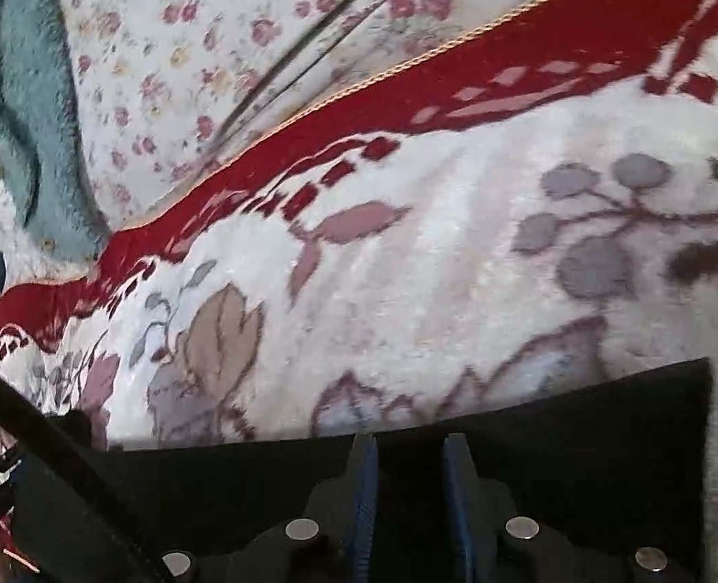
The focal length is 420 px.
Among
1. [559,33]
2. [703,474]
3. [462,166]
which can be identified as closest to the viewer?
[703,474]

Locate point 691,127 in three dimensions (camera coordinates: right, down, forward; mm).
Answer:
(147, -82, 138)

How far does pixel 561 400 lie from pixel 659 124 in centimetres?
14.1

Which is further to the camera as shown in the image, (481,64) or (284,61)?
(284,61)

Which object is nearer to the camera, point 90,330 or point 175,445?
point 175,445

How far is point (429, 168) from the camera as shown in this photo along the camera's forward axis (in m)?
0.204

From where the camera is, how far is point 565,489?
10.0cm

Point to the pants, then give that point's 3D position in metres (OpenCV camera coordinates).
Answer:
(606, 438), at (0.071, 0.041, 0.101)

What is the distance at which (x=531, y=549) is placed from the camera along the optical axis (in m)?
0.062

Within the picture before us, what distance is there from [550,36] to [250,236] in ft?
0.785

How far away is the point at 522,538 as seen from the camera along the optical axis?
66mm

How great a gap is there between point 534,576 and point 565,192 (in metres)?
0.143

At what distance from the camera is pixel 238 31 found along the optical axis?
0.317 m

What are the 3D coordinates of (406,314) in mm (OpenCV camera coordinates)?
(19, 9, 164)

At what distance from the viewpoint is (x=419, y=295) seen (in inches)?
6.49

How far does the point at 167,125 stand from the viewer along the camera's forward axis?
15.66 inches

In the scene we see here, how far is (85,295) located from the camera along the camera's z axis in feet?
1.549

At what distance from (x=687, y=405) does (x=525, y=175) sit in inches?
4.53
